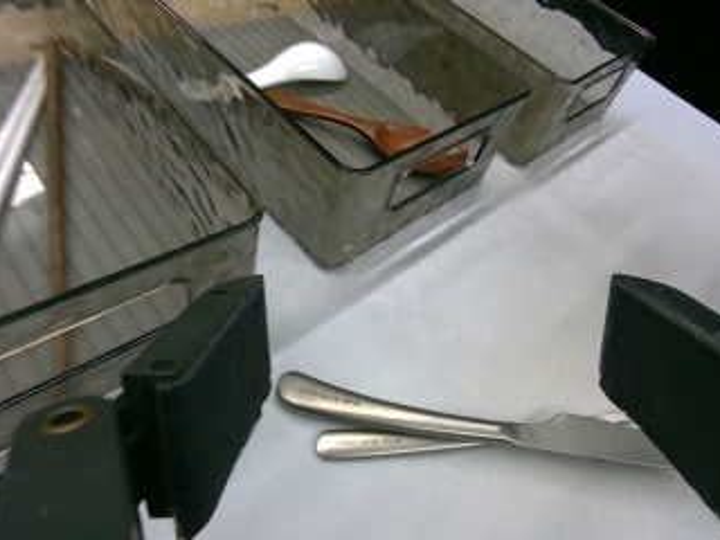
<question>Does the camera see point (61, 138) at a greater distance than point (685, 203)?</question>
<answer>No</answer>
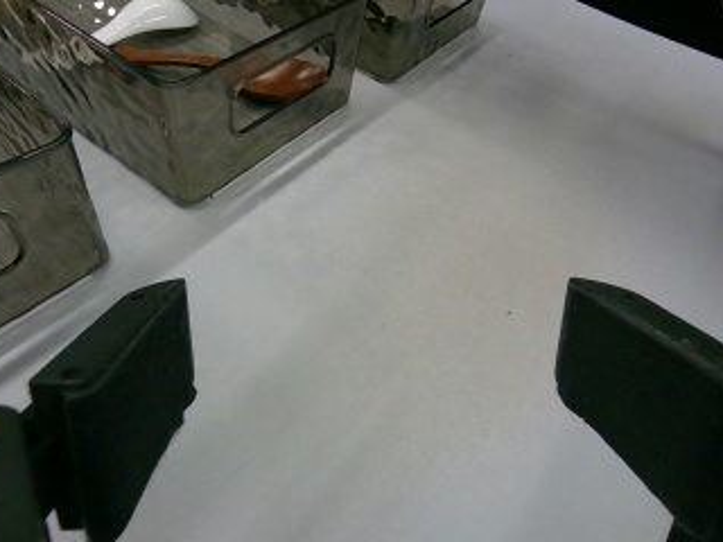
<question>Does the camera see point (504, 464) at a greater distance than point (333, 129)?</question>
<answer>No</answer>
